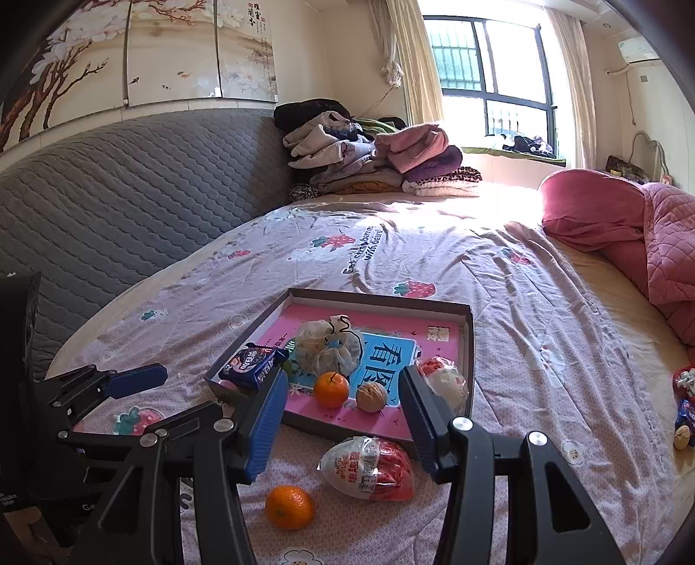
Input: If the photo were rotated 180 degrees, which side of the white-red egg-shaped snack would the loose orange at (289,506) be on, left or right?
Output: right
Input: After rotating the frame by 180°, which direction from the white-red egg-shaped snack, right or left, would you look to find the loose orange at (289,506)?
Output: right
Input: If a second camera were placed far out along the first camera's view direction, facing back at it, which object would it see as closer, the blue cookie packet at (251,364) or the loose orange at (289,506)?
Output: the blue cookie packet
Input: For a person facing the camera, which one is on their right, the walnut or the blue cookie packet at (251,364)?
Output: the blue cookie packet
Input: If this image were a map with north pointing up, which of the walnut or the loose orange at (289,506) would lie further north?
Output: the walnut
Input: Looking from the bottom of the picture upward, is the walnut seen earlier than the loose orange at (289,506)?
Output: no
